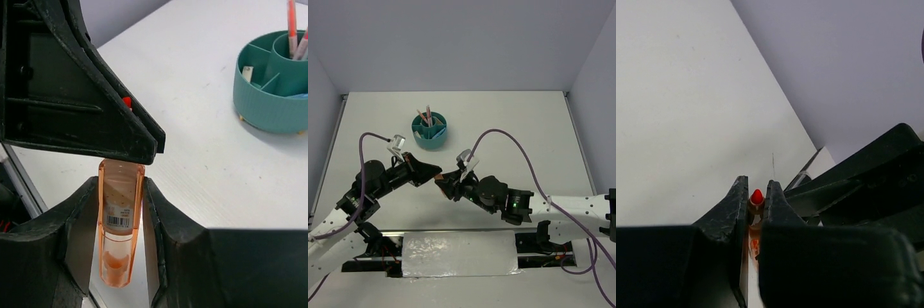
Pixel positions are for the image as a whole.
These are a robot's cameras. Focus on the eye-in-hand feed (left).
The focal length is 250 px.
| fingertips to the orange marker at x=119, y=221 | 2.1 centimeters. |
